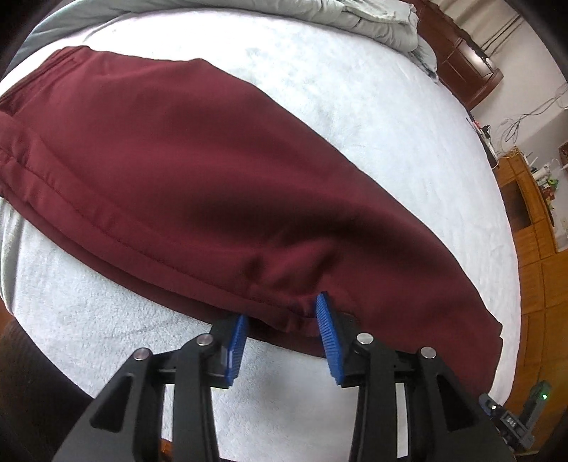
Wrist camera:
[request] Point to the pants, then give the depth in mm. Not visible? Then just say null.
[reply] (220, 199), 115 mm
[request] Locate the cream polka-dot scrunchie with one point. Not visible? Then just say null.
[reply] null
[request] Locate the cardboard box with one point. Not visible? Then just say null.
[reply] null
